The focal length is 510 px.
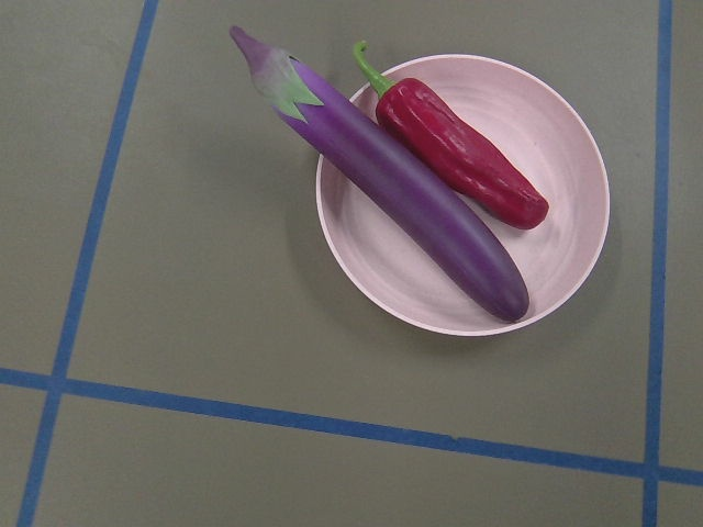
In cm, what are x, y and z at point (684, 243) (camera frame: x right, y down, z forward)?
(24.1, -1.6, 36.8)

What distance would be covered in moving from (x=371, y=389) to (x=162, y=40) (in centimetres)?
30.4

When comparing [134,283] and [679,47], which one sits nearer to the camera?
[134,283]

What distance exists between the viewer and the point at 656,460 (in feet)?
1.121

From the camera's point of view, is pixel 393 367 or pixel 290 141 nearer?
pixel 393 367

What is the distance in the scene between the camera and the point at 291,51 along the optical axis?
0.389m

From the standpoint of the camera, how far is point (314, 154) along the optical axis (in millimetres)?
374

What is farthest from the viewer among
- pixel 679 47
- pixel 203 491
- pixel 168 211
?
pixel 679 47

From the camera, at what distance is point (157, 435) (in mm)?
338

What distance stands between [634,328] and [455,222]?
6.07 inches

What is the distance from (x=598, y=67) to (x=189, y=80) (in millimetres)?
312

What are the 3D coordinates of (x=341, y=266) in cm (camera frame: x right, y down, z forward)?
(-0.7, 0.0, 32.9)

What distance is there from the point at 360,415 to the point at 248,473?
8.2 centimetres

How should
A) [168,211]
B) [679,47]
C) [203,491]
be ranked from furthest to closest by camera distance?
[679,47], [168,211], [203,491]

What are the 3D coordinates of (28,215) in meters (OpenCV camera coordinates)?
(-0.230, -0.035, 0.361)

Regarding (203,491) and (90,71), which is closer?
(203,491)

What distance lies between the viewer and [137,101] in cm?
37.8

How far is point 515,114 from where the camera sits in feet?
1.218

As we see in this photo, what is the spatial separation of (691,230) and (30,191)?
47.8cm

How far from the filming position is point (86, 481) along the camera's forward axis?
0.332 meters

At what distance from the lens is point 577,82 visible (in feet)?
1.275

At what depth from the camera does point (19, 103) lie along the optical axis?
0.376 metres

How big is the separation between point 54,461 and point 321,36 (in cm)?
35.5
